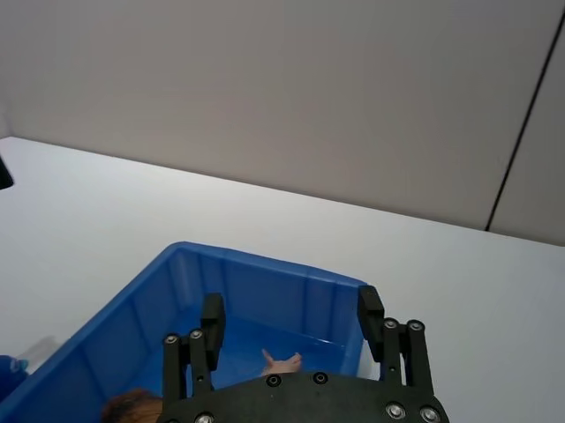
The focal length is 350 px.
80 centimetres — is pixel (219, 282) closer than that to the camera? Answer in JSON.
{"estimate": true}
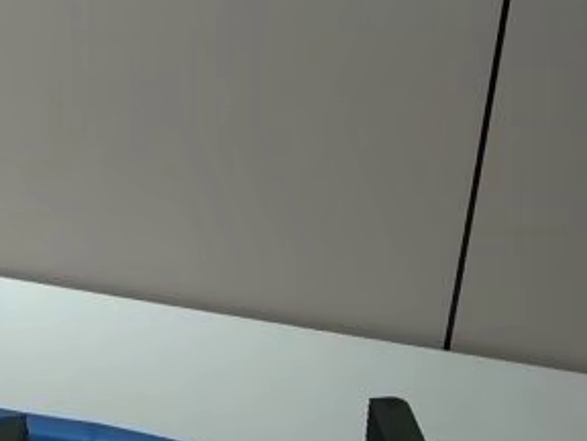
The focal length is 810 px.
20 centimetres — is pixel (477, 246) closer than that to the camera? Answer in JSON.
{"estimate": false}
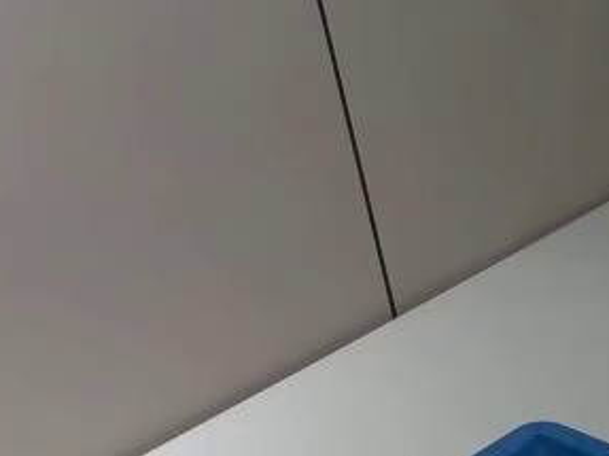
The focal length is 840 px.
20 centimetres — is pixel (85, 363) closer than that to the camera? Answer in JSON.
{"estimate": false}
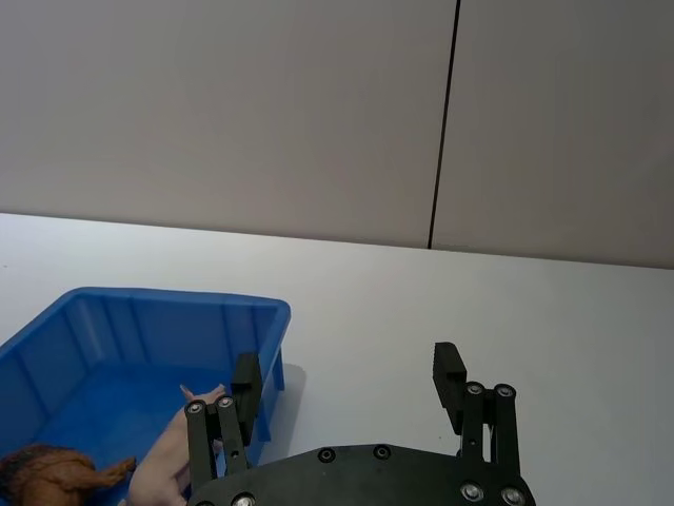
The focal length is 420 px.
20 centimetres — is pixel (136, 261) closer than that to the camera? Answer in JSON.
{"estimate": false}
